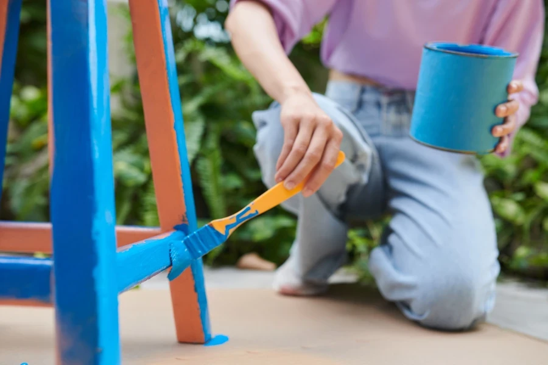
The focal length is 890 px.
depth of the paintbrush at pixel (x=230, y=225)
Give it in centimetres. 94.3 cm
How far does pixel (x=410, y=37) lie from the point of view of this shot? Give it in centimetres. 128.6 cm
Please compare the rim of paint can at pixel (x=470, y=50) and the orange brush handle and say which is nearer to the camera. The orange brush handle
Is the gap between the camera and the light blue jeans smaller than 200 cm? Yes
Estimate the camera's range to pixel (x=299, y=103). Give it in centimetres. 99.3 cm
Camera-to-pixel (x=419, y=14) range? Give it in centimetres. 128.0 cm
